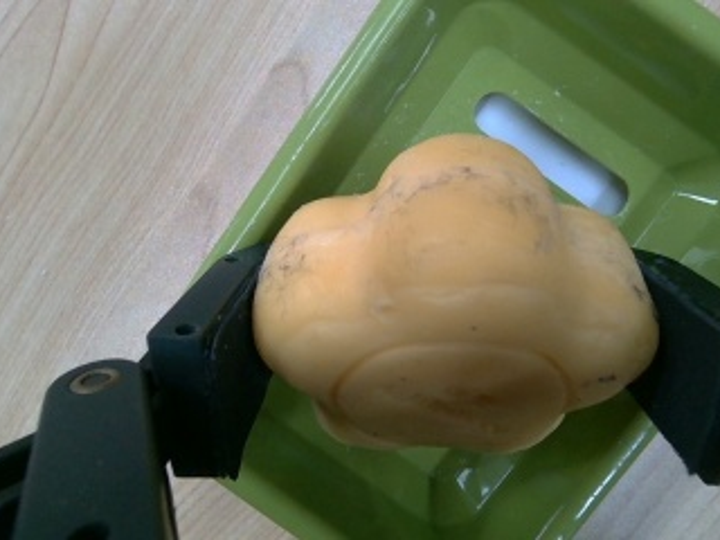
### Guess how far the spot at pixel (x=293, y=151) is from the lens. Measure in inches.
3.8 inches.

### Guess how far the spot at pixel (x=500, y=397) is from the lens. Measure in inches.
2.5 inches.

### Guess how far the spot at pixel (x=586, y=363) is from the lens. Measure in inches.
2.5 inches.

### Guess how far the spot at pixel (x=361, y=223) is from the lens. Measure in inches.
2.6 inches.

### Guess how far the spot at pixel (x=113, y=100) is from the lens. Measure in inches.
5.4 inches.

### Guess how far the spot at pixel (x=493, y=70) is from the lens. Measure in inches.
4.4 inches.

